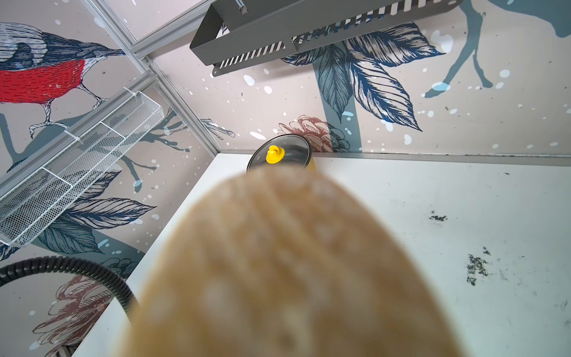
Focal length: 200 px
what is distance between pixel <493, 245> and pixel <133, 70>
Give it in m. Answer in JSON. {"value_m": 1.004}
Roughly how far is pixel <469, 276> from pixel <459, 74> in the actual scene? Give it in m. Answer in JSON. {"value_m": 0.334}
Who is nearer to the camera, pixel <431, 85> or pixel <122, 215>? Answer in JSON. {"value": "pixel <431, 85>"}
Is pixel <459, 74> nearer the camera than pixel <310, 134>, or is it the reverse? Answer in JSON. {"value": "pixel <459, 74>"}
Depth-wise, which is further back, pixel <493, 245> or pixel <133, 70>? Answer in JSON. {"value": "pixel <133, 70>"}
Where along the depth axis is pixel <469, 276>, counting from the camera? Give it in m. Answer in JSON. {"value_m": 0.327}
How far from pixel <122, 215> is pixel <431, 85>? Give it in m. Answer in JSON. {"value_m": 0.926}
